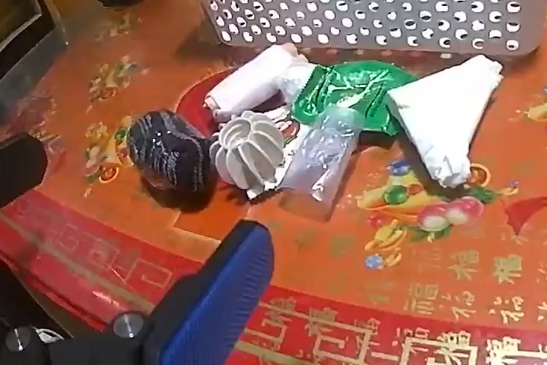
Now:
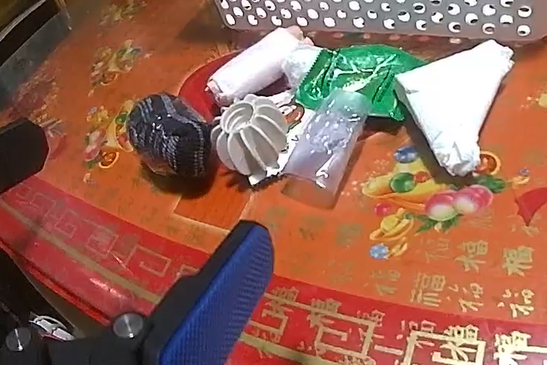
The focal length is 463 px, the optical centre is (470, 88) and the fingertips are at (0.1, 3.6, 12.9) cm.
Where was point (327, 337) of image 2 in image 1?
[325, 345]
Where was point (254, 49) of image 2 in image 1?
[250, 65]
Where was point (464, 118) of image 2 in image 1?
[454, 132]
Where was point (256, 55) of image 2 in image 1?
[252, 72]
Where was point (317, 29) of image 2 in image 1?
[311, 46]
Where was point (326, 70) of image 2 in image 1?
[321, 86]
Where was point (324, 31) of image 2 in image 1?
[318, 47]
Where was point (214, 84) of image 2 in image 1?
[211, 100]
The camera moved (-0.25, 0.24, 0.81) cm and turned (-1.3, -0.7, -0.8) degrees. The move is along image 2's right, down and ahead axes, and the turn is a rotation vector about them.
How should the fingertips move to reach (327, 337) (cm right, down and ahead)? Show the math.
Match in image 1: (325, 345)
Lens distortion: too large to triangulate
Depth by eye: about 17.6 cm
Right of the camera: about -6.3 cm
Down from the camera: about 11.0 cm
Offset = (right, down, depth) - fingertips = (-6.3, 11.0, 17.6) - (0.1, 3.6, 12.9) = (-6.4, 7.4, 4.7) cm
Would closing now pinch that exact spot? no
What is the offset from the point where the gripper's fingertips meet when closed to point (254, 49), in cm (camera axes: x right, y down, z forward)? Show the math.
Match in image 1: (250, 65)
Lens distortion: too large to triangulate
Depth by eye: about 29.1 cm
Right of the camera: about -14.7 cm
Down from the camera: about -2.7 cm
Offset = (right, down, depth) - fingertips = (-14.7, -2.7, 29.1) - (0.1, 3.6, 12.9) = (-14.8, -6.3, 16.2) cm
Would closing now pinch that exact spot? no
